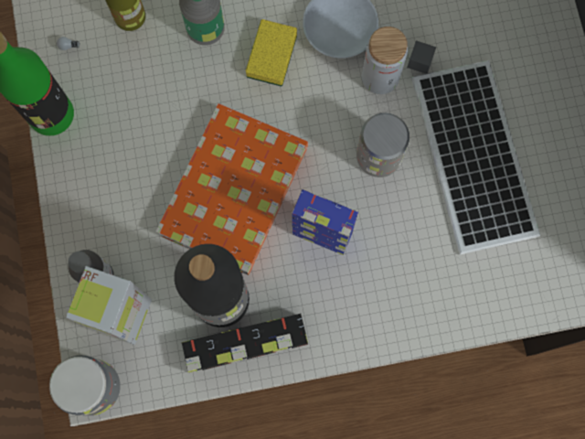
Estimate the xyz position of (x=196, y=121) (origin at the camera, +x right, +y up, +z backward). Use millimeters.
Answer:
(-157, 160, -1515)

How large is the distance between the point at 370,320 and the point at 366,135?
28.7 cm

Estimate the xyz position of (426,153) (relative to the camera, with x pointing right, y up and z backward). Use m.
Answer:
(0.217, 0.107, -1.501)

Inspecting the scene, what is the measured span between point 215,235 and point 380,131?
301 millimetres

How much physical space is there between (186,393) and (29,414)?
0.90 meters

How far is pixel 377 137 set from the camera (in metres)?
1.39

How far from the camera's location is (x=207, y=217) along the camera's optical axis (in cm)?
144.8

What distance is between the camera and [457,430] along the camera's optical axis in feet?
7.42

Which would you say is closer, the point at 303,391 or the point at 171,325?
the point at 171,325

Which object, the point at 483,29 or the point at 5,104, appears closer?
the point at 483,29

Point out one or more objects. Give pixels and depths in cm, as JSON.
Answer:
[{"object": "keyboard", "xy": [474, 157], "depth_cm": 148.2}, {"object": "book", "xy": [233, 186], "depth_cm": 145.8}]

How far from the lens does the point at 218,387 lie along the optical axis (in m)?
1.42

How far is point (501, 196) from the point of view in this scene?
1.47 meters

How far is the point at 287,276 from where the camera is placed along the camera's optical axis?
4.788ft

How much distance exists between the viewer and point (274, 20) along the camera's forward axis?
1.55 meters

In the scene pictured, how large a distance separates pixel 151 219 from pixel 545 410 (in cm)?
124.7

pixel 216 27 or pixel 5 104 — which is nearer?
pixel 216 27

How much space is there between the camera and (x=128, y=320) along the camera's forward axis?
1.33m
